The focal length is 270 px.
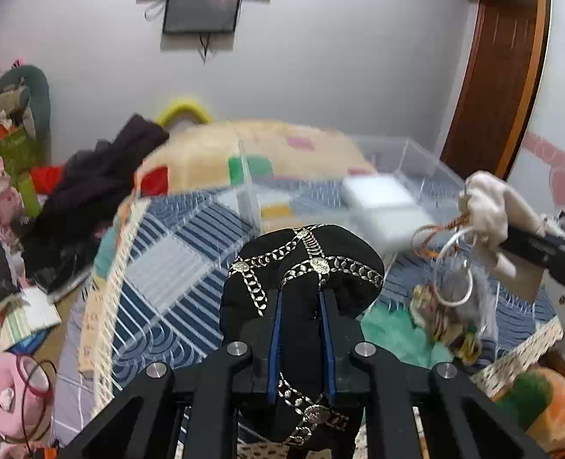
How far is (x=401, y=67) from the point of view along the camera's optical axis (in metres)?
1.535

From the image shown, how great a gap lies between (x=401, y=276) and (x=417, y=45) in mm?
2035

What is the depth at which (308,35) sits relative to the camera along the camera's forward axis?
1.279 meters

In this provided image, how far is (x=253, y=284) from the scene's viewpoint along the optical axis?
0.135 metres

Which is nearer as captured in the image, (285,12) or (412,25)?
(285,12)

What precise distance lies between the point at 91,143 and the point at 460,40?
2877mm

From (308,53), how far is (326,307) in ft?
5.481

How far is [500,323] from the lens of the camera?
0.206 meters

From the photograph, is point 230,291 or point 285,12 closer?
point 230,291

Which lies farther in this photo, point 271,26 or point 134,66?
point 271,26

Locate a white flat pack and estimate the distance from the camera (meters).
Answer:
[378,194], 0.306 meters

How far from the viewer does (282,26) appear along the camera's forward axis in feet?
3.973

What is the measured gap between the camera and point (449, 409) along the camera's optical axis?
0.047 meters

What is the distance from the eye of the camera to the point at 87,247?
531mm

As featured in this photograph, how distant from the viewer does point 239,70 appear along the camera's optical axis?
132.3 cm

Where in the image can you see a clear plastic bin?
(410, 160)

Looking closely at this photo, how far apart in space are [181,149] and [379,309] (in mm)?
590

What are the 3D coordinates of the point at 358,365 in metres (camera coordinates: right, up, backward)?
(0.022, -0.041, -0.071)

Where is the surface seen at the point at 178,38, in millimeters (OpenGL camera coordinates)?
(-591, 1032, -1092)
